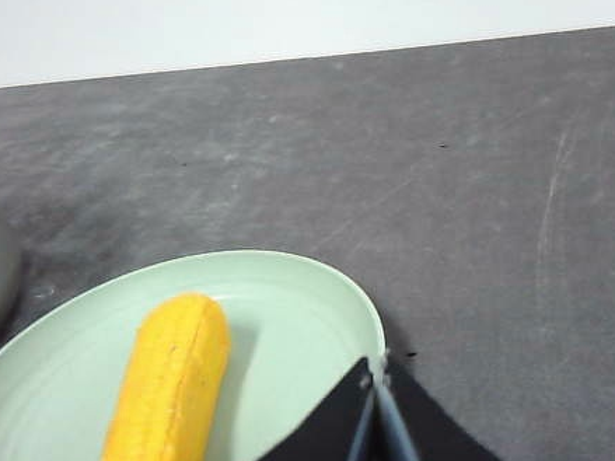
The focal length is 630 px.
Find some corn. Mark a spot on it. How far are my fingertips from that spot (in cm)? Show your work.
Where the fingertips would meet: pixel (376, 372), depth ≈ 13.4 cm
Corn: pixel (156, 444), depth ≈ 23.6 cm
Ahead = object depth − fingertip depth = 23.6 − 13.4 = 10.2 cm
Right of the fingertips ≈ -8.2 cm
Down from the fingertips ≈ 4.7 cm
Straight-line distance = √(ahead² + right² + down²) = √(10.2² + (-8.2)² + 4.7²) = 13.9 cm
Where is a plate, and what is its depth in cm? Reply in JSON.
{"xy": [18, 442], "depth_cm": 29.0}
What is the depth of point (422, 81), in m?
0.640
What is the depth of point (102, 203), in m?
0.501
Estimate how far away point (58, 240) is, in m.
0.460
